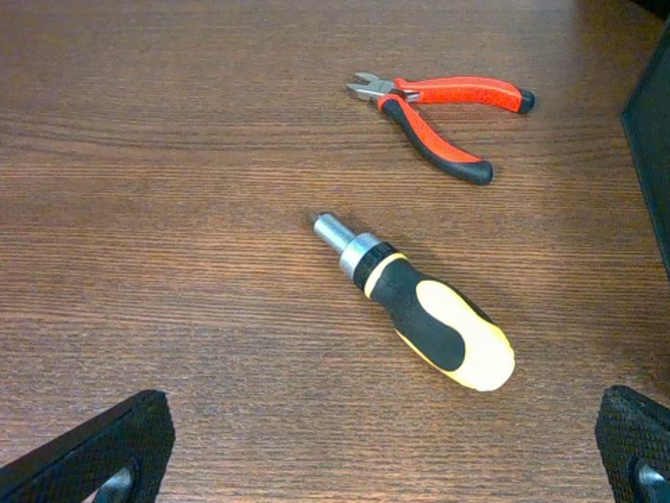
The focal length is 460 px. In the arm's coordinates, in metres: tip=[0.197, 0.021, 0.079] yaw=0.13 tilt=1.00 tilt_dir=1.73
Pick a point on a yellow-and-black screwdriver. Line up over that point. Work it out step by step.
Yellow-and-black screwdriver: at (450, 333)
Spot straight below the gripper: (393, 465)
Gap right in the picture ~ 0.022 m
Gap up in the picture ~ 0.043 m
Picture right, in the arm's axes = (cos(yaw), sin(yaw)) = (cos(0.13), sin(0.13)) = (0.992, 0.130)
Picture up, in the arm's axes = (-sin(yaw), cos(yaw)) = (-0.130, 0.992)
Move = gap right * picture right + gap up * picture up = 0.022 * (0.992, 0.130) + 0.043 * (-0.130, 0.992) = (0.016, 0.046) m
New position = tip + move = (0.197, 0.021) + (0.016, 0.046) = (0.213, 0.067) m
Distance to move = sqrt(0.016**2 + 0.046**2) = 0.049 m
Lined up already (within 0.02 m)? 0.049 >= 0.02, so no
